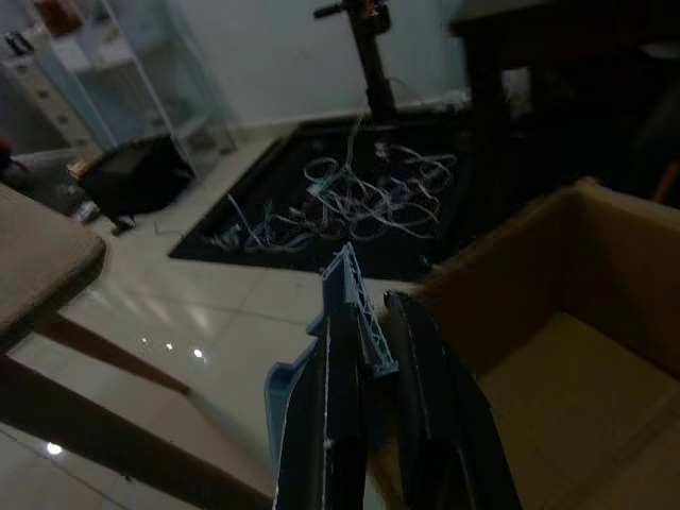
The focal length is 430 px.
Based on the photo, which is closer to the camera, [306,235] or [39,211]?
[39,211]

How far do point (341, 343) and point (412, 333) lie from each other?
0.048 ft

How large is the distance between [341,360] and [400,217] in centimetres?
129.4

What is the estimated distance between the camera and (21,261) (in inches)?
12.03

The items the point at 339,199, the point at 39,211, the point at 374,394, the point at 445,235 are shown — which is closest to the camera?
the point at 374,394

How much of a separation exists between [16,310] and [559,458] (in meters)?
0.457

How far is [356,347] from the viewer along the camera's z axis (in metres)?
0.085

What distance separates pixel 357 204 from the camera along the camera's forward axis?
1.469m

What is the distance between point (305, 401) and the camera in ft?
0.243

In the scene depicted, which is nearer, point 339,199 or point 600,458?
point 600,458

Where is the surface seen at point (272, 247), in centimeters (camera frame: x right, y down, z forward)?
(-23.5, -1.6, 148.0)

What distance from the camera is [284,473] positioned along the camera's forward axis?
0.067 m

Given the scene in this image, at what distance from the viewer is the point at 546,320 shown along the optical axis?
505 millimetres

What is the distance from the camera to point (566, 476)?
38.6 centimetres

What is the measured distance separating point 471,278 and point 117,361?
2.649 ft

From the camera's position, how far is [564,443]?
1.334ft

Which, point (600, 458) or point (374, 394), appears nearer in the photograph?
point (374, 394)

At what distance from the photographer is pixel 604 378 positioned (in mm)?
438

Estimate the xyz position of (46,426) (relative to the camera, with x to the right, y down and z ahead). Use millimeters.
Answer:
(-258, 153, 376)

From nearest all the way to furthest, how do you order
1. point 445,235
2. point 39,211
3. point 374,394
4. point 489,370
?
point 374,394 < point 39,211 < point 489,370 < point 445,235

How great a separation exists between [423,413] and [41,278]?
1.038ft

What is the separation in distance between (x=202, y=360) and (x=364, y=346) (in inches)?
48.23

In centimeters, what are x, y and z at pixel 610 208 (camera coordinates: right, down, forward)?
(25.3, -4.0, 40.5)
